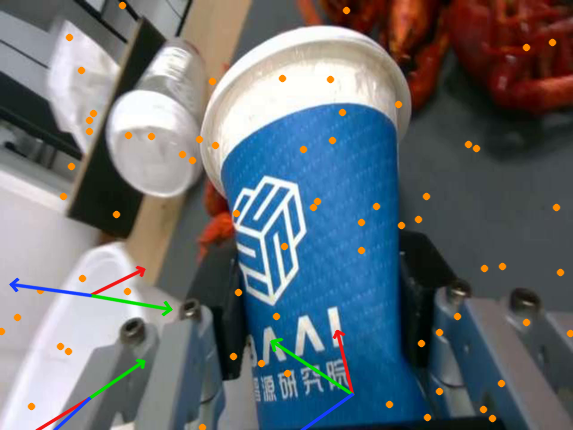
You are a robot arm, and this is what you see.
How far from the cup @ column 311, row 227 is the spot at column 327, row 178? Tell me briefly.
Close to 1.2 centimeters.
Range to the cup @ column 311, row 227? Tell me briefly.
It's 8.3 centimeters away.
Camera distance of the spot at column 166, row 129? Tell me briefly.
25.2 centimeters.
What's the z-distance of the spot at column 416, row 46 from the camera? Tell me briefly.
Roughly 15.9 centimeters from the viewpoint.
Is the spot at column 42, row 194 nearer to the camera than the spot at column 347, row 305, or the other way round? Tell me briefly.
The spot at column 347, row 305, it seems.
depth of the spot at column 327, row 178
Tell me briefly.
Somewhere near 8.3 centimeters.
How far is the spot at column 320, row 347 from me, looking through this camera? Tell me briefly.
It's 8.2 centimeters away.
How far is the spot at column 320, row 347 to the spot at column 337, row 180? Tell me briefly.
3.6 centimeters or so.
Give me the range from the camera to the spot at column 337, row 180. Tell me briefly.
Roughly 8.3 centimeters.
